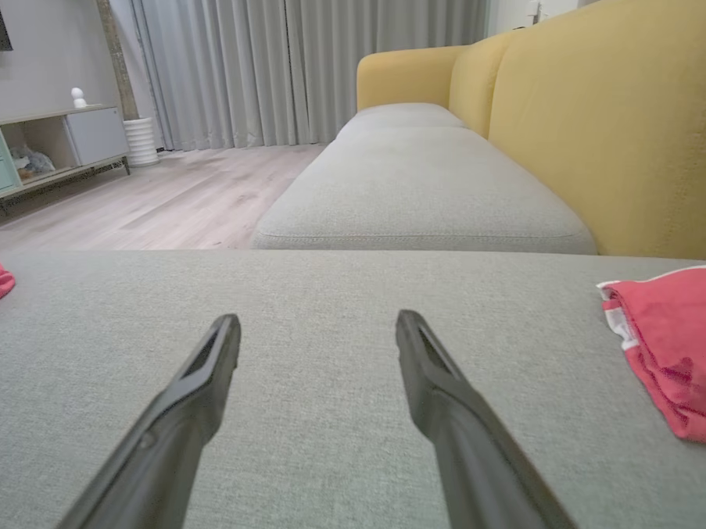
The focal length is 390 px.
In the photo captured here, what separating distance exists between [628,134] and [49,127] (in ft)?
9.793

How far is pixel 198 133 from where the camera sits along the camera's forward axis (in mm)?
3857

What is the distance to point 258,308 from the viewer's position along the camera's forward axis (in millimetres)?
321

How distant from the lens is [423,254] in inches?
17.70

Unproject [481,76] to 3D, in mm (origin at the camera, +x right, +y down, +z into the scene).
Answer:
(503, -741, 1636)

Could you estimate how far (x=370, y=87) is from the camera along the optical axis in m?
2.749

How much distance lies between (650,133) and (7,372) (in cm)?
76.2

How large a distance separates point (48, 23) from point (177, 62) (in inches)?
46.87

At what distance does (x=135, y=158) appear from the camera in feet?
10.273

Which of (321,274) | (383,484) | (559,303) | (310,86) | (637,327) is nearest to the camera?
(383,484)

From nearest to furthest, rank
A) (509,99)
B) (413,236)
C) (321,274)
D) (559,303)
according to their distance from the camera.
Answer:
(559,303) < (321,274) < (413,236) < (509,99)

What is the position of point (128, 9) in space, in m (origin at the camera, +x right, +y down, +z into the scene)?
(-2.036, -2.328, 3.420)

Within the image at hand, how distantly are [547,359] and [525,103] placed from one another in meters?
1.038

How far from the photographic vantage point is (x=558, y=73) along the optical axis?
0.890 m

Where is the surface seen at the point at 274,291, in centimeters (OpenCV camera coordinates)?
(-7.2, 2.5, 34.9)

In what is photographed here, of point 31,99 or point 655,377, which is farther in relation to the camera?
point 31,99

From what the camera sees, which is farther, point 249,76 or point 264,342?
point 249,76

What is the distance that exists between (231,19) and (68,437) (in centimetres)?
404.1

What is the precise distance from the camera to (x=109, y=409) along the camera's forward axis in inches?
8.78

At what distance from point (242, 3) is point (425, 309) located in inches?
155.62

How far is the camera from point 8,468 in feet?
0.613

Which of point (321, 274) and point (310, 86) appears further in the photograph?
point (310, 86)

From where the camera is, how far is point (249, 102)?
3.705m
